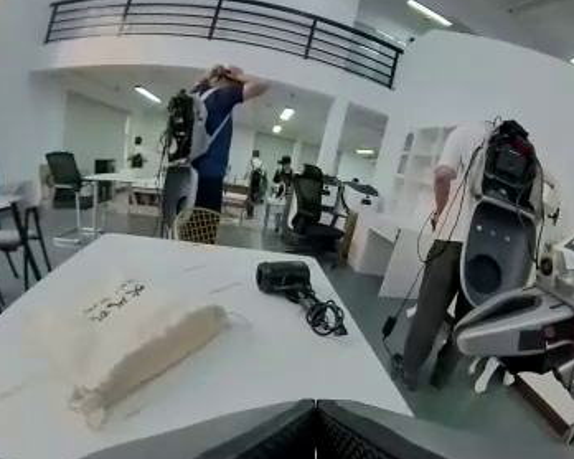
(1) Compare the bag at (139, 349) with the dryer at (279, 276): which one is closer to the camera?
Solution: I'd say the bag.
(2) Which has more distance from the camera: the surface at (431, 63) or the surface at (269, 63)?
Solution: My answer is the surface at (269, 63).
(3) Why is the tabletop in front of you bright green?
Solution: The tabletop in front of me isn't green; it's white.
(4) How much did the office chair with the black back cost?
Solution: I can't tell what the chair cost from a photo.
(5) Need depth of the surface at (338, 225) from the camera. (Unit: meters)
Solution: About 3.53 m.
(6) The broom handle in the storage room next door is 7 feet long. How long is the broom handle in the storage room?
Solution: The broom handle is 7 feet long.
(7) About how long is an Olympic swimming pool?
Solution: 50 metres
(8) Is distance camera to the surface at (319, 251) smaller than 2.2 m? (Y/N)
Solution: N
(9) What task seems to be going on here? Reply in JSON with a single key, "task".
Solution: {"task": "handling a hair dryer and a cloth bag on a table, perhaps to put the dryer into the bag"}
